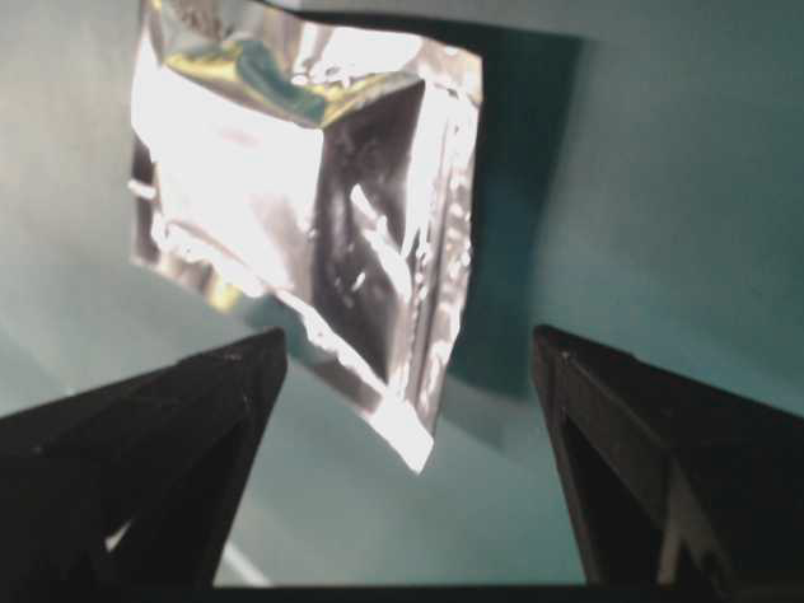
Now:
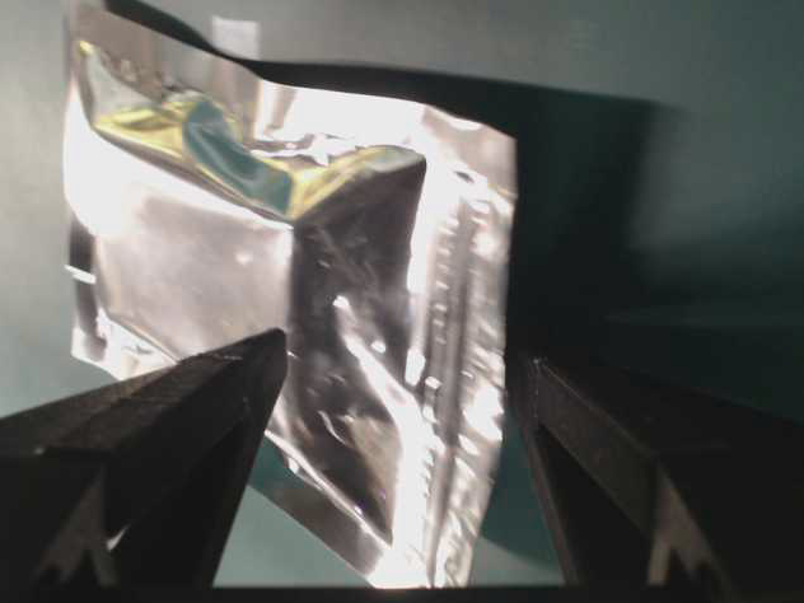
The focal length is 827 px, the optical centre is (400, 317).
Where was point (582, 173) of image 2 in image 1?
[532, 88]
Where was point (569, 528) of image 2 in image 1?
on the gripper
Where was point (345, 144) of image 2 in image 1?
[363, 70]
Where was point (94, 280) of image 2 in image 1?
[153, 194]
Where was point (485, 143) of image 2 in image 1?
[462, 63]
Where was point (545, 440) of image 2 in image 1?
on the gripper
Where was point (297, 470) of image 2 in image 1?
[315, 334]
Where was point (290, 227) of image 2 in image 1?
[320, 134]
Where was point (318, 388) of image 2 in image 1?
[335, 264]
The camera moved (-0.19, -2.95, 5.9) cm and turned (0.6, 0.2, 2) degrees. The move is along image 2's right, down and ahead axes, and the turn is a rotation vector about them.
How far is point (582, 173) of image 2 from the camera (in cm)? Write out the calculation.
Same point in image 1: (532, 88)
Lens distortion: small
Corrected for the turn = (532, 88) rotated by (-0.6, -0.2, -2) degrees = (521, 93)
Disparity in y = 93 − 173 = -80 px
Pixels from centre = 93 − 317 = -224 px
Depth = (focal length × move down − pixels from centre × move ahead) / disparity = (827 × (-2.95) − (-224) × 5.9) / (-80) = (-2439.65 − (-1321.6)) / (-80) = -1118.05 / (-80) = 14.0 cm
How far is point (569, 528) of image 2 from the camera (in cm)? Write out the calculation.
Same point in image 1: it moves with the camera, so can't triangulate
Estimated depth ≈ 12.1 cm
